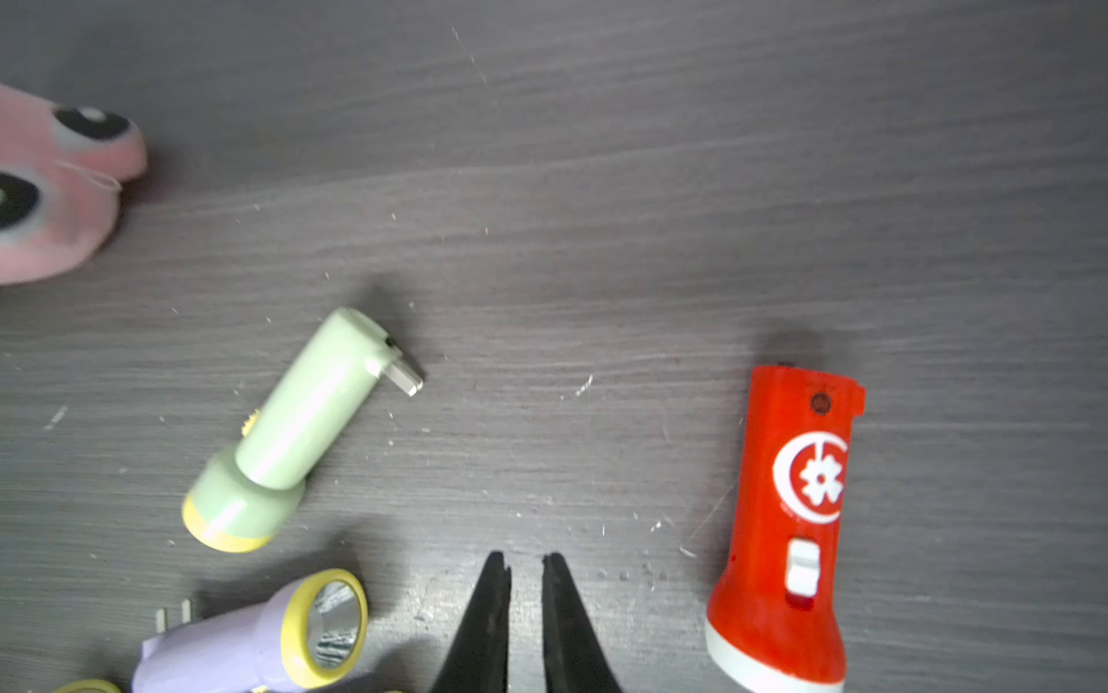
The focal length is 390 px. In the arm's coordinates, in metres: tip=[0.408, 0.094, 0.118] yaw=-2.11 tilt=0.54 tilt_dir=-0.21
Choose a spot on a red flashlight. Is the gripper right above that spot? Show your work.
Red flashlight: at (775, 641)
Where the gripper would land: (574, 467)
Error right in the image ≈ 0.077 m
Error up in the image ≈ -0.045 m
Image right, in the arm's axes = (cos(yaw), sin(yaw)) = (cos(-2.11), sin(-2.11)) = (-0.513, -0.858)
Image up, in the arm's axes = (-sin(yaw), cos(yaw)) = (0.858, -0.513)
Move = error right × image right + error up × image up = 0.077 × (-0.513, -0.858) + (-0.045) × (0.858, -0.513) = (-0.078, -0.043) m
New position = tip + move = (0.408, 0.094) + (-0.078, -0.043) = (0.330, 0.051) m
Distance to move = √((-0.078)² + (-0.043)²) = 0.089 m
Lined up (within 0.02 m)? 0.089 ≥ 0.02, so no
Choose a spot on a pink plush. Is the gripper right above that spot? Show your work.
Pink plush: at (86, 167)
Where the gripper would land: (574, 467)
Error right in the image ≈ -0.255 m
Error up in the image ≈ 0.146 m
Image right, in the arm's axes = (cos(yaw), sin(yaw)) = (cos(-2.11), sin(-2.11)) = (-0.513, -0.858)
Image up, in the arm's axes = (-sin(yaw), cos(yaw)) = (0.858, -0.513)
Move = error right × image right + error up × image up = -0.255 × (-0.513, -0.858) + 0.146 × (0.858, -0.513) = (0.256, 0.144) m
New position = tip + move = (0.408, 0.094) + (0.256, 0.144) = (0.664, 0.238) m
Distance to move = √(0.256² + 0.144²) = 0.294 m
Lined up (within 0.02 m)? 0.294 ≥ 0.02, so no
